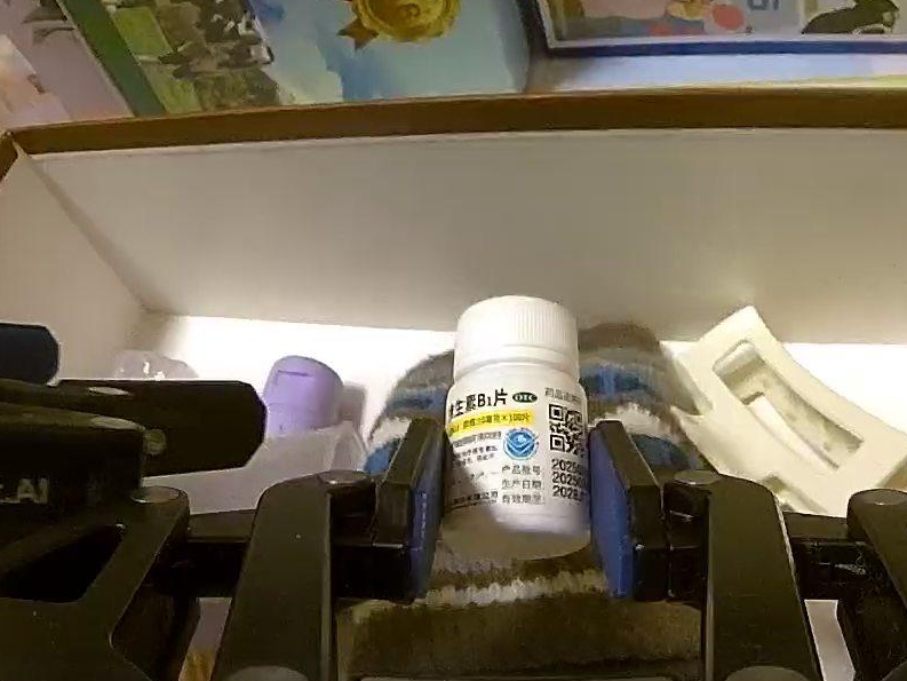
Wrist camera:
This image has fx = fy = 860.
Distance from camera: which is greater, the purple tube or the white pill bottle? The purple tube.
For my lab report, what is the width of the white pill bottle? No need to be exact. Around 2cm.
